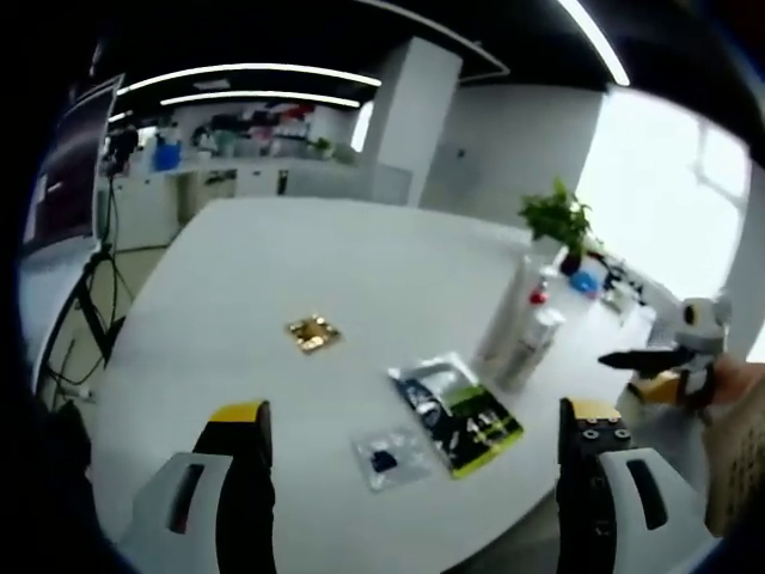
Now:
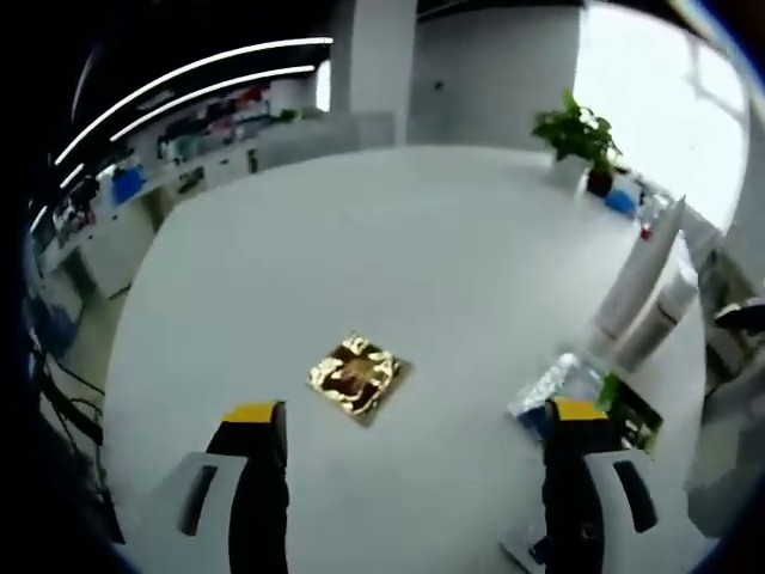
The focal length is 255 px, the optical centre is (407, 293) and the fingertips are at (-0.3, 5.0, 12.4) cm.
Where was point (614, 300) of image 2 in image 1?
[489, 331]
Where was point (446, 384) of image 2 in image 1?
[360, 350]
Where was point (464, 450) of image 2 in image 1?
[355, 382]
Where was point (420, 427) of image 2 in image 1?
[336, 364]
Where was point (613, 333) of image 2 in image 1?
[487, 355]
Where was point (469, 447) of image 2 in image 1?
[358, 382]
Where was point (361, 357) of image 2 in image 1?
[319, 325]
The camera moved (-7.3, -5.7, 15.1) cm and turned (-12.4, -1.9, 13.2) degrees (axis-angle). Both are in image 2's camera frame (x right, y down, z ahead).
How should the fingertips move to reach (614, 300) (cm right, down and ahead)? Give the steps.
In image 1: (489, 331)
Lens distortion: too large to triangulate
Depth by eye ≈ 18.1 cm
Right of the camera ≈ 19.6 cm
Down from the camera ≈ 0.6 cm
Offset = (right, down, depth) - fingertips = (19.6, 0.6, 18.1) - (-0.3, 5.0, 12.4) = (19.9, -4.4, 5.7) cm
Would the fingertips close on that exact spot? no
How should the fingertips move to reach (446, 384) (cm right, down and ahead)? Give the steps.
In image 1: (360, 350)
Lens distortion: small
With the camera's turn undone = (360, 350) rotated by (12.4, 1.9, -13.2) degrees = (377, 302)
Disparity in y = 302 - 384 = -82 px
Pixels from centre = 302 - 293 = 9 px
Depth = (focal length × move down - pixels from centre × move ahead) / disparity = (255 × (-5.7) - 9 × 15.1) / (-82) = (-1453.5 - 135.9) / (-82) = -1589.4 / (-82) = 19.4 cm
Right of the camera ≈ 3.1 cm
Down from the camera ≈ 7.3 cm
Offset = (right, down, depth) - fingertips = (3.1, 7.3, 19.4) - (-0.3, 5.0, 12.4) = (3.4, 2.3, 7.0) cm
Would the fingertips close on that exact spot? no
